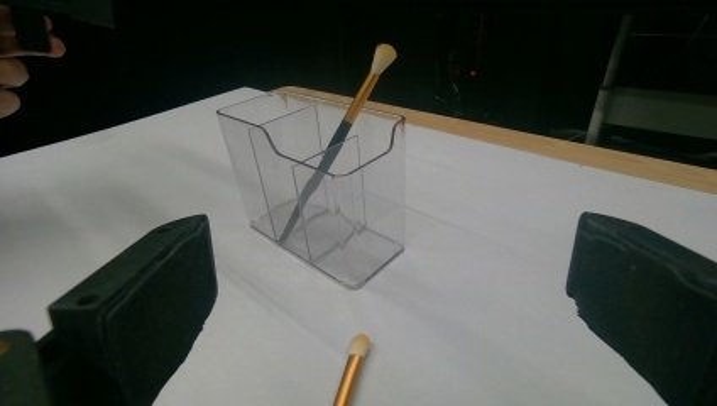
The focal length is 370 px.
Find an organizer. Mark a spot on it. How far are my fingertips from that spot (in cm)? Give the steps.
Where the fingertips would meet: at (386, 224), depth: about 11.2 cm
Organizer: at (327, 198), depth: about 21.0 cm
Forward = object depth - fingertip depth = 21.0 - 11.2 = 9.8 cm
Right of the fingertips: about -2.6 cm
Down from the fingertips: about -0.9 cm
Straight-line distance = sqrt(forward^2 + right^2 + down^2) = sqrt(9.8^2 + (-2.6)^2 + (-0.9)^2) = 10.2 cm
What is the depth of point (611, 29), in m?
1.377
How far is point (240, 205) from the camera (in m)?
0.346
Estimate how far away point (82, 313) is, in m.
0.049
